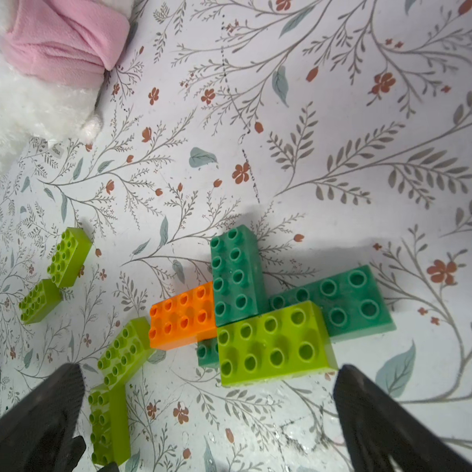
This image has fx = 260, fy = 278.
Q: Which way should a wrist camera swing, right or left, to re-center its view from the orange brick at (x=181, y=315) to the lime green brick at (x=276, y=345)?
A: right
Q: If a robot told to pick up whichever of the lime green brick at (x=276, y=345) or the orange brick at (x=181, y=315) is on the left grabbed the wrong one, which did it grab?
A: the lime green brick
